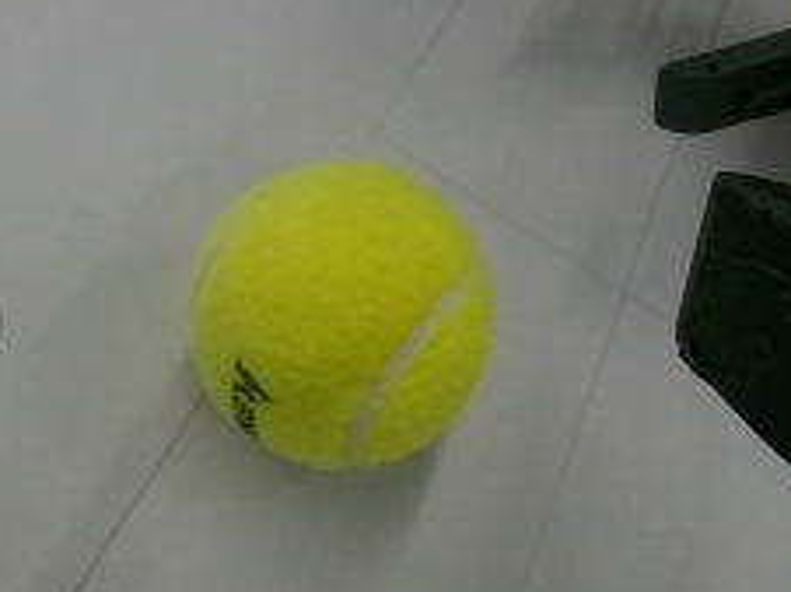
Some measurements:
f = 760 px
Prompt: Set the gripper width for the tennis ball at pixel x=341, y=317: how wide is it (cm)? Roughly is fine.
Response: The real width of the tennis ball at pixel x=341, y=317 is roughly 6 centimeters.

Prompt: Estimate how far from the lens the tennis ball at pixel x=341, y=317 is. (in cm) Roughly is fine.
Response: Seen from the camera, the tennis ball at pixel x=341, y=317 lies at a depth of 14 centimeters.

